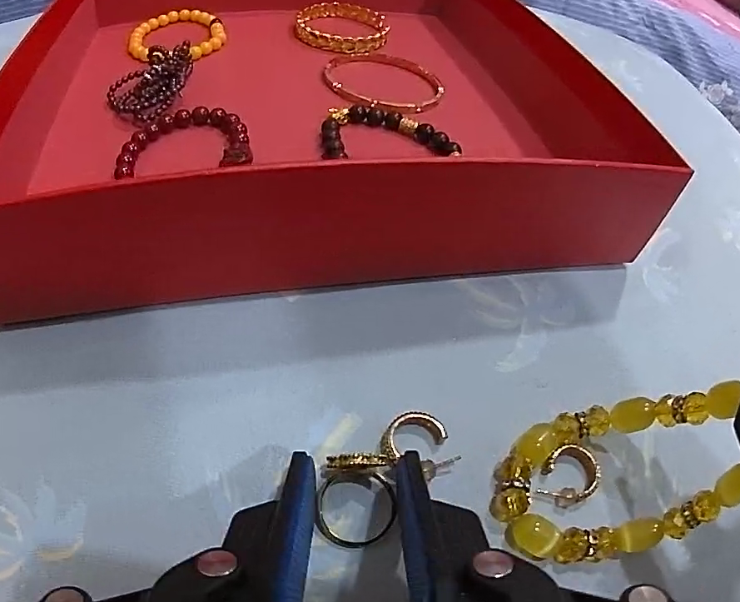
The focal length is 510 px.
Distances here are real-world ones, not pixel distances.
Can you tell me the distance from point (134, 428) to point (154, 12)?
10.59 inches

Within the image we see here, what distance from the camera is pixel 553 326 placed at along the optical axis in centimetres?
16.4

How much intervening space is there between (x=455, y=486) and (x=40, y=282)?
0.416 feet

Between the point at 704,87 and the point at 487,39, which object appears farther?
the point at 704,87

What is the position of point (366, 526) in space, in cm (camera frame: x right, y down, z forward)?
(-0.1, 5.5, 11.8)

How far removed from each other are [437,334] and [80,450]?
0.356ft

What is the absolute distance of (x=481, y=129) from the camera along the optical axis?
0.746 feet

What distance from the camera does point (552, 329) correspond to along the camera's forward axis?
0.16 metres

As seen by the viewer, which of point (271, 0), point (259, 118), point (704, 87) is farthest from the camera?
point (704, 87)

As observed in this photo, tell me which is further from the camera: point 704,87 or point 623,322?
point 704,87

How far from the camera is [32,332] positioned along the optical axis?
13.4cm

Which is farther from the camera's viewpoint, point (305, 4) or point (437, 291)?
point (305, 4)

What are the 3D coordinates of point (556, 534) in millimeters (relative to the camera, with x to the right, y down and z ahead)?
(49, 60, 117)

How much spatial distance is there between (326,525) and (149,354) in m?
0.07

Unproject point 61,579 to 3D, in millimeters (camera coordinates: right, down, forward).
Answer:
(-76, 67, 95)

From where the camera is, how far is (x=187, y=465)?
0.12 m

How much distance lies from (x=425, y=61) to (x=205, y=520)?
254 mm

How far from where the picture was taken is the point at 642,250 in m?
0.18

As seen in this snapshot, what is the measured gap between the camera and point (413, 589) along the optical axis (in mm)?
81

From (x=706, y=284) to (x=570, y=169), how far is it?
113 mm

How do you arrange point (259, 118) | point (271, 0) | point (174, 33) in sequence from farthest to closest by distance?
point (271, 0) → point (174, 33) → point (259, 118)

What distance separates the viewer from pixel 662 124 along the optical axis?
28.0 centimetres

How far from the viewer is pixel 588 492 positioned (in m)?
0.13
